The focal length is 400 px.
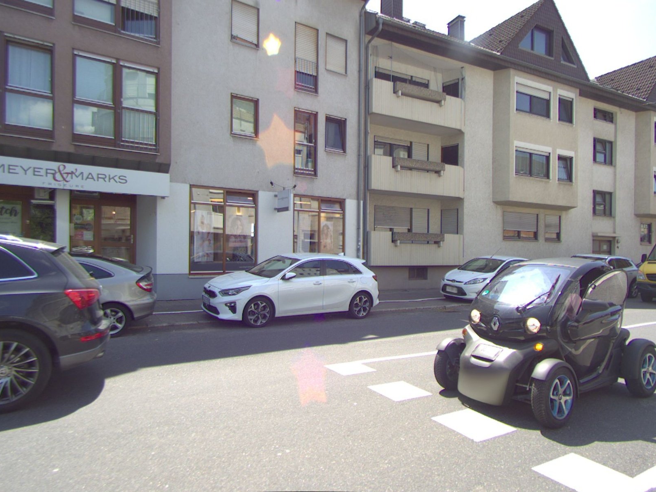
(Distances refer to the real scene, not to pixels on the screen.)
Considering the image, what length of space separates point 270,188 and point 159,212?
142 inches

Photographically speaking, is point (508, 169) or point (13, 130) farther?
point (508, 169)

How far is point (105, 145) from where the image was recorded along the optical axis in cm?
995

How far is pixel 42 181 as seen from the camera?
9.17 metres

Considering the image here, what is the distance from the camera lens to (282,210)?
12.9 metres

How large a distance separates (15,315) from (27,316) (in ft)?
0.30

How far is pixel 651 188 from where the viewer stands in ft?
80.4

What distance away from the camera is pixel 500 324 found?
3940 mm

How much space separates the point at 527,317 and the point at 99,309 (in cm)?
422

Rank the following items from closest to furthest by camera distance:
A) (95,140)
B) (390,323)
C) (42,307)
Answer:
(42,307)
(390,323)
(95,140)

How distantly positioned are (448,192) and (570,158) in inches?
320

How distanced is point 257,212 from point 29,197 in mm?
6252

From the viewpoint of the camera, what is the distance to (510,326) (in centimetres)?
394

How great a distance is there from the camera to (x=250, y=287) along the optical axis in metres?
8.19

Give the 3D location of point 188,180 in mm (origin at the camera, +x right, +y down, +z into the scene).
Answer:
(-4100, -1838, 11682)

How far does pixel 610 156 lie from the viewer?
23.5 metres

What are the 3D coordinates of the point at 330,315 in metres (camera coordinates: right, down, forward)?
(0.05, 1.62, 9.76)

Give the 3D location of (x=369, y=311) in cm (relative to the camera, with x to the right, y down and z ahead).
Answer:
(106, 162, 1047)

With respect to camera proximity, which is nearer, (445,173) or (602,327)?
(602,327)

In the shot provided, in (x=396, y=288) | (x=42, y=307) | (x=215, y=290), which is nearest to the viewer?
(x=42, y=307)

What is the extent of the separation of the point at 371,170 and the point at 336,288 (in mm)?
7034

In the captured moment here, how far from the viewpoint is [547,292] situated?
4.81 m

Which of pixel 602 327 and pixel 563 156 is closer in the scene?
pixel 602 327
